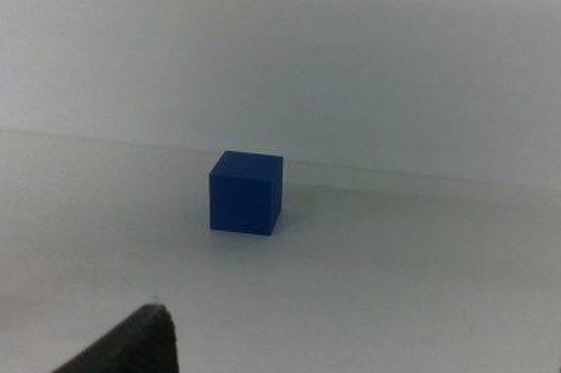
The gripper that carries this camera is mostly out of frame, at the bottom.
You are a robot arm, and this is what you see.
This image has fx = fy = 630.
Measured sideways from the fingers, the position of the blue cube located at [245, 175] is 0.08m to the left.
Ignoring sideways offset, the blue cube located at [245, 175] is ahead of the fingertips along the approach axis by 0.37m.
